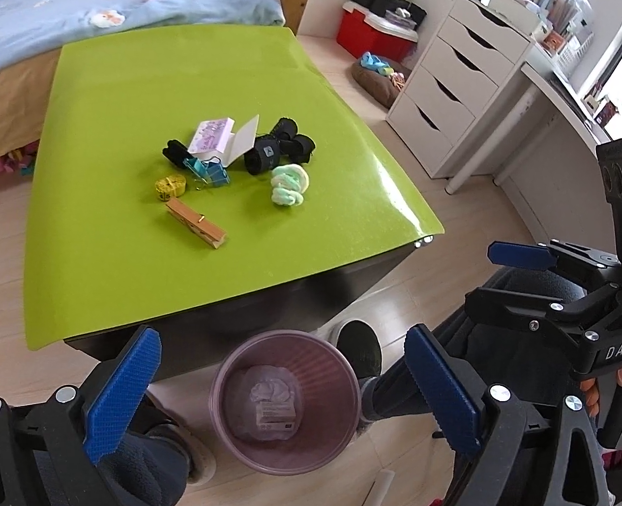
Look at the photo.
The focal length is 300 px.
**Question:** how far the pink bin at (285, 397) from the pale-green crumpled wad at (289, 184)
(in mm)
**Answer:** Roughly 422 mm.

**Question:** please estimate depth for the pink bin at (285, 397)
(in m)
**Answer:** Roughly 0.529 m.

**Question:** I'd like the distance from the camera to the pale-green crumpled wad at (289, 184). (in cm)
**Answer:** Roughly 28.0 cm.

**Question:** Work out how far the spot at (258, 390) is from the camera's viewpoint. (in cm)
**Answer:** Roughly 52.4 cm.

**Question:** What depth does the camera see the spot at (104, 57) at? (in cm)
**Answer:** Roughly 33.9 cm.

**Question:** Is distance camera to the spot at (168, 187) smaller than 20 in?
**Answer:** Yes.

